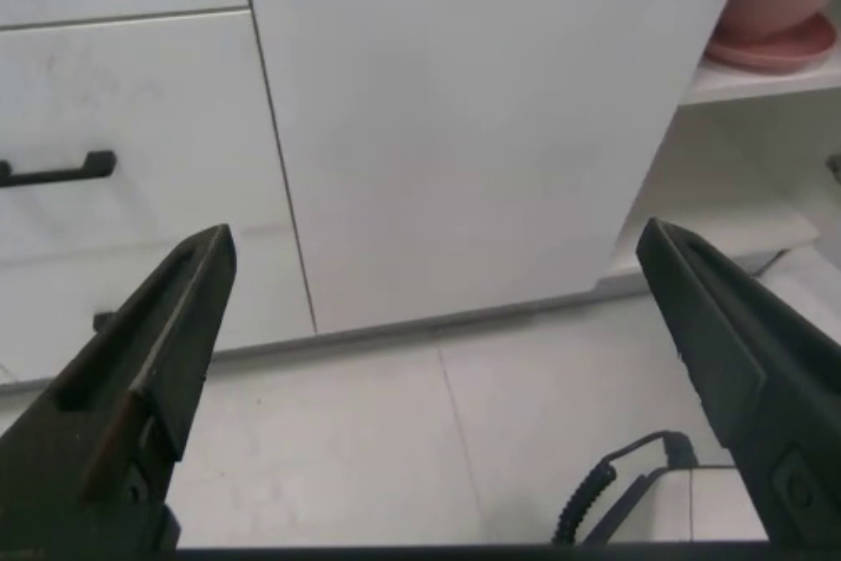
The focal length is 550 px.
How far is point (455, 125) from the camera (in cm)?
51.4
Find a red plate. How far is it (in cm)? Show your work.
Pixel: (798, 47)
Endpoints: (711, 59), (837, 37)
Apparent size = sqrt((837 - 711)^2 + (59 - 37)^2) = 128 px
Physical size ≈ 14.2 cm
Depth = focal length * physical size / apparent size = 550 * 14.2 / 128 = 61.0 cm
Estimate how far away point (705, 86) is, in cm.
58.3
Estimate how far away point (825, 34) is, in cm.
61.2
